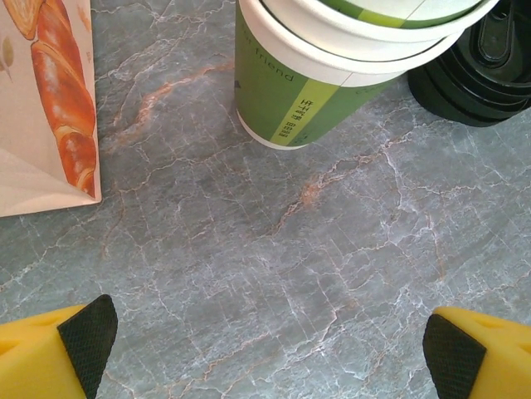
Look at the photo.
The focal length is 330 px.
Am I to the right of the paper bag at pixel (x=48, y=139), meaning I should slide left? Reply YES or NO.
YES
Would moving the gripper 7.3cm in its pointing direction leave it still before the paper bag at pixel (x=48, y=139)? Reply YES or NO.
NO
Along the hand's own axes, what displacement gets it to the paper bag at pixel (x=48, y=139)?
left: 8.6cm, up: 3.8cm and forward: 5.5cm
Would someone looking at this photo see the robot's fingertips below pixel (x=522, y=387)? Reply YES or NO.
NO
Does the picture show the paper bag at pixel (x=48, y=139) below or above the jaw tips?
above
